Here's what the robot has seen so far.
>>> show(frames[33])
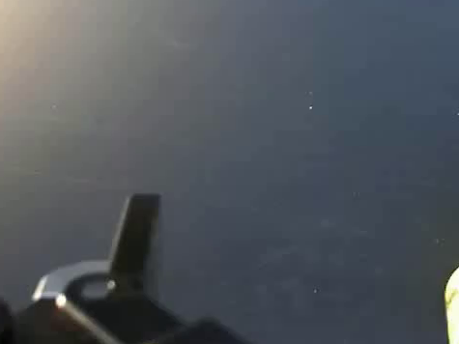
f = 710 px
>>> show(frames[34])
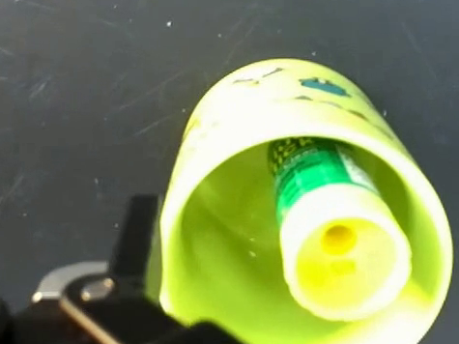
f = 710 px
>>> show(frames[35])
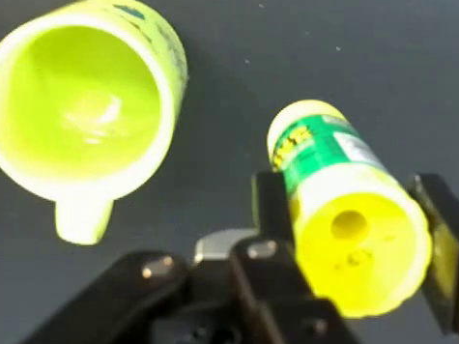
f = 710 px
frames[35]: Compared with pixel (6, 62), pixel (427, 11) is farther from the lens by 8.8 centimetres.
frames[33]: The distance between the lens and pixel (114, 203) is 67.4 centimetres.
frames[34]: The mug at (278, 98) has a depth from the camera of 21.6 centimetres.
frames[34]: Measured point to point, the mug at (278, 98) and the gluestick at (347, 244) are 5.4 centimetres apart.
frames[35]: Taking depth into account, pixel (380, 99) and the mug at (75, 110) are 17.3 centimetres apart.
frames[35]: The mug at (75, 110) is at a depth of 40.0 centimetres.
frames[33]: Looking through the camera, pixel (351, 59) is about 57.7 centimetres away.
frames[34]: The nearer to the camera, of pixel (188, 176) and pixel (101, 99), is pixel (188, 176).
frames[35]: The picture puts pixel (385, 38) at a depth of 39.0 centimetres.
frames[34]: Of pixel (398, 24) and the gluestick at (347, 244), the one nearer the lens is the gluestick at (347, 244).
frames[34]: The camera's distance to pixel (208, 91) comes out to 28.4 centimetres.
